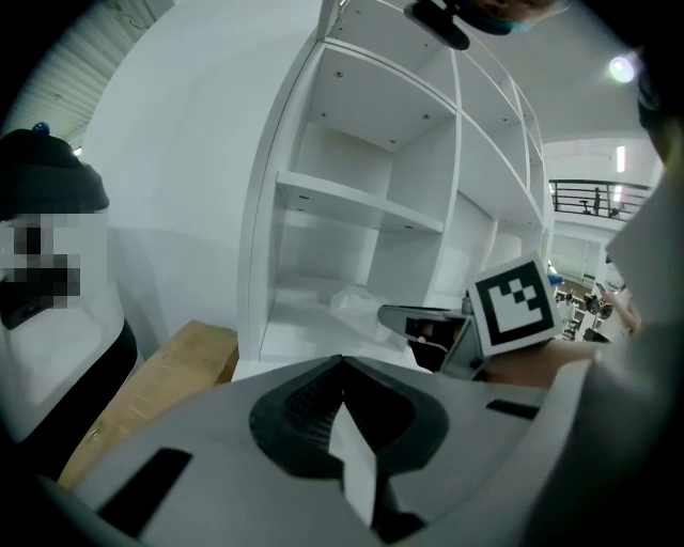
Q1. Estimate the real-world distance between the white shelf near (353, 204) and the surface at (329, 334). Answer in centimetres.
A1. 25 cm

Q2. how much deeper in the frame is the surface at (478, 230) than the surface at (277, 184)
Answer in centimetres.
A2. 45 cm

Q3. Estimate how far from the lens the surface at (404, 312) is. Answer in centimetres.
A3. 18 cm

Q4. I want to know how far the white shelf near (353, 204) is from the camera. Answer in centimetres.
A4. 21 cm

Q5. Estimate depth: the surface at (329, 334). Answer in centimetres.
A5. 32 cm

